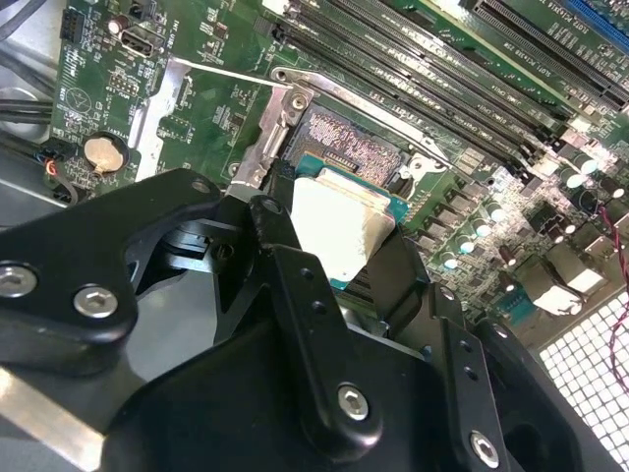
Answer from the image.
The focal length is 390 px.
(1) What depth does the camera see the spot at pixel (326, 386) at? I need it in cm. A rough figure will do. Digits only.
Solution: 6
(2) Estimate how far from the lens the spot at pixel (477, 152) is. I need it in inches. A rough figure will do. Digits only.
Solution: 8
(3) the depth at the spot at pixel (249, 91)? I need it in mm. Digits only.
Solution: 190
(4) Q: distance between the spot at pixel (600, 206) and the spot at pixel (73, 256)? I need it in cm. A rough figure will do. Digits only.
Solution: 24
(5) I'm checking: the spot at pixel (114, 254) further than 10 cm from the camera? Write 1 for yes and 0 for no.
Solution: 0
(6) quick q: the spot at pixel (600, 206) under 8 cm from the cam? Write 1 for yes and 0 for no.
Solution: 0
